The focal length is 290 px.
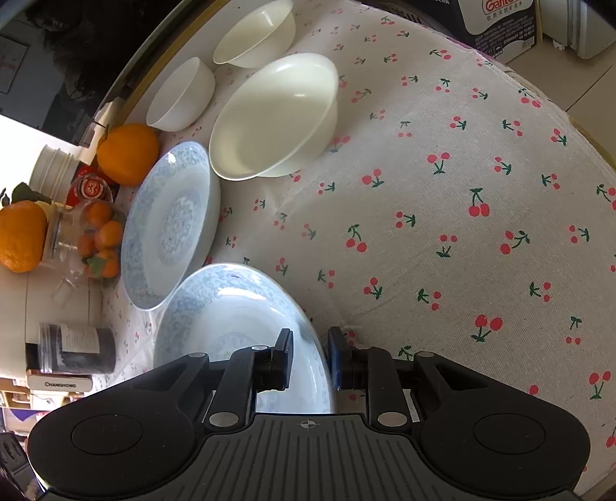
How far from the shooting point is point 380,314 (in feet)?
0.515

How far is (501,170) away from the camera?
13.0 centimetres

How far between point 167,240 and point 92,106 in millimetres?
243

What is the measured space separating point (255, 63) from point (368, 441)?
34.5 cm

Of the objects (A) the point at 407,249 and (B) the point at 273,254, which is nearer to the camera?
(A) the point at 407,249

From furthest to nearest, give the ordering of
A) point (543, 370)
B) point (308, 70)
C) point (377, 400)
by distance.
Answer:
1. point (308, 70)
2. point (543, 370)
3. point (377, 400)

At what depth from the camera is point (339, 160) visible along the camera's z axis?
0.191m

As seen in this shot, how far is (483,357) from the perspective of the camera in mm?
121

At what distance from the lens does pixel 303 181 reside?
0.205 metres

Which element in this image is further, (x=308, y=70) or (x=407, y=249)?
(x=308, y=70)

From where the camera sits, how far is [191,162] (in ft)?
0.916

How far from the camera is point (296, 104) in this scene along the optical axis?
21.2cm

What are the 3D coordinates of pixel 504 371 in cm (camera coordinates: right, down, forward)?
(9.8, 5.3, 11.3)

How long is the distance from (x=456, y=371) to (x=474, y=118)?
15.3 cm

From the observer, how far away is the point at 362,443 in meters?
0.049

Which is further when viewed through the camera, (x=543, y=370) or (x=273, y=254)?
(x=273, y=254)

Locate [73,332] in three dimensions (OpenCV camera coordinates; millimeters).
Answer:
(-326, 93, 292)

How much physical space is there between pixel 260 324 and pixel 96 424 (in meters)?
0.134

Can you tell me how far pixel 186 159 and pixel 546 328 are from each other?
341 millimetres

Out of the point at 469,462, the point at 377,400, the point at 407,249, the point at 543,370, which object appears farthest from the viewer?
the point at 407,249

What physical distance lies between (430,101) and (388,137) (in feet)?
0.134

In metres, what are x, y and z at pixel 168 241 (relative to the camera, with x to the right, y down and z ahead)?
(-0.152, -0.026, 0.284)

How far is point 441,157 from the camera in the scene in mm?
152
